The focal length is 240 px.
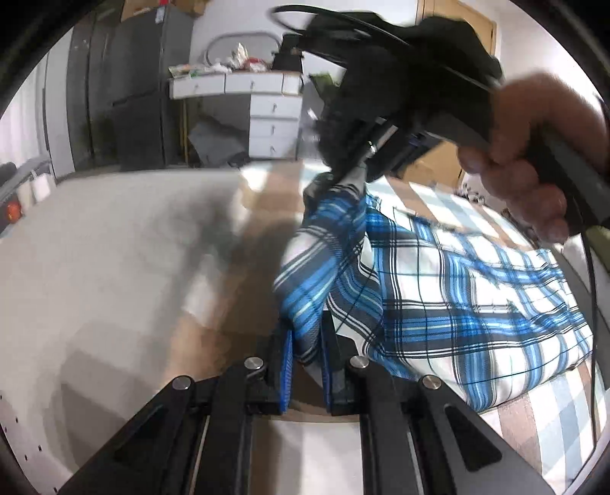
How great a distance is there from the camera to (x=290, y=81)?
47.83 inches

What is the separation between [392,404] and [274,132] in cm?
167.0

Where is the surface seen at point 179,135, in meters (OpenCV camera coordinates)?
(-0.931, -0.930, 1.414)

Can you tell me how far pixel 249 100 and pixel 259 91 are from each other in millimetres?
105

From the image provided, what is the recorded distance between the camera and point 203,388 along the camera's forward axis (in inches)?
2.61

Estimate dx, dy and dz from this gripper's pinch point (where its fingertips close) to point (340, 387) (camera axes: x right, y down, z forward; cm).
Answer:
(1.3, 0.8, -6.2)

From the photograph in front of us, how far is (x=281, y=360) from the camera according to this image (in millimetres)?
81

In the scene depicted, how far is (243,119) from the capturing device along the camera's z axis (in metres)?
1.442

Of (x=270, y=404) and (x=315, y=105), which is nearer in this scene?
(x=270, y=404)

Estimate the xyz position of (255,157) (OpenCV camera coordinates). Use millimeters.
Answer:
(-343, -735, 1558)

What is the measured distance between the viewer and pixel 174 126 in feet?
4.371

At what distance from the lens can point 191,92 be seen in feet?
3.810

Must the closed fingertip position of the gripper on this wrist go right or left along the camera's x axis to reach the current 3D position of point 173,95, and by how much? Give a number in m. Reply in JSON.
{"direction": "left", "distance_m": 0.906}

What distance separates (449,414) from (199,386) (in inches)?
3.25

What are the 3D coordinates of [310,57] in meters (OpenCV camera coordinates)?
(0.058, -1.597, 1.343)

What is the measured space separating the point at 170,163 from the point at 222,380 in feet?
6.200

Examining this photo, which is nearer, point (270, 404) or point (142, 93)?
point (270, 404)

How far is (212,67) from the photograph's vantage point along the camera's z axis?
1.294 meters

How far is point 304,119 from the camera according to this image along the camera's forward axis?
1404 millimetres

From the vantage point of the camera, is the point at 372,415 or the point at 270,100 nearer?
the point at 372,415

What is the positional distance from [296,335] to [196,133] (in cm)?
187.0

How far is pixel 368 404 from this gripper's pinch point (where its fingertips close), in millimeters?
77

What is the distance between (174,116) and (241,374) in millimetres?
1850

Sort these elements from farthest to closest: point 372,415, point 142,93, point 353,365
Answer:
1. point 142,93
2. point 353,365
3. point 372,415

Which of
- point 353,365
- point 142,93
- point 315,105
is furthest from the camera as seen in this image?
point 315,105

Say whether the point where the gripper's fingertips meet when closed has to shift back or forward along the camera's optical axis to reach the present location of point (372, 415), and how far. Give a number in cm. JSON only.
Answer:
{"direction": "back", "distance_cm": 7.9}

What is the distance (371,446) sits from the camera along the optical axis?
1.66 inches
